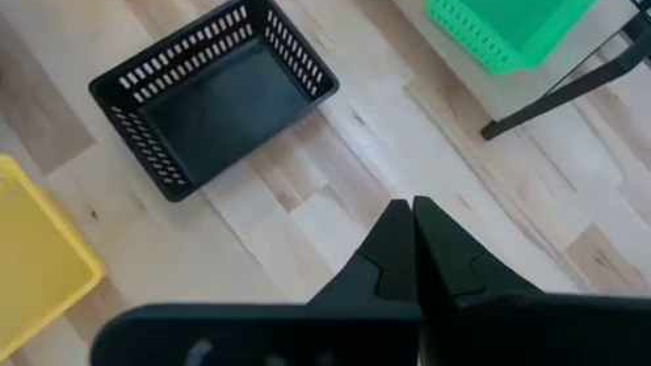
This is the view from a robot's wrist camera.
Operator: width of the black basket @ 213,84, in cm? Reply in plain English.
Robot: Around 15.5 centimeters across.
